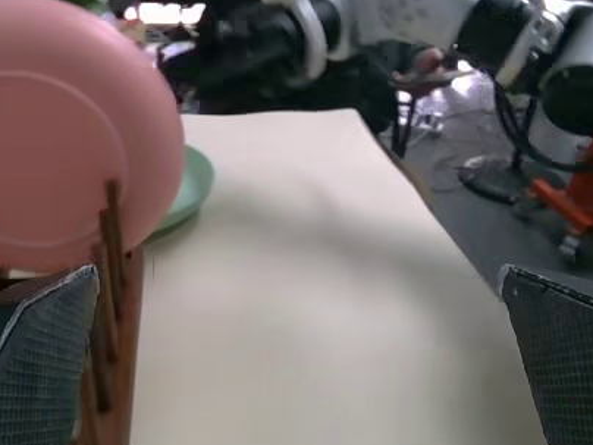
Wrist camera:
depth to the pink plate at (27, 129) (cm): 32.9
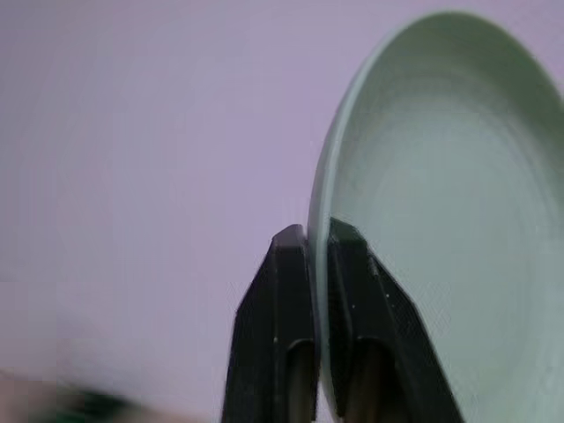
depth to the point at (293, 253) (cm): 7.4
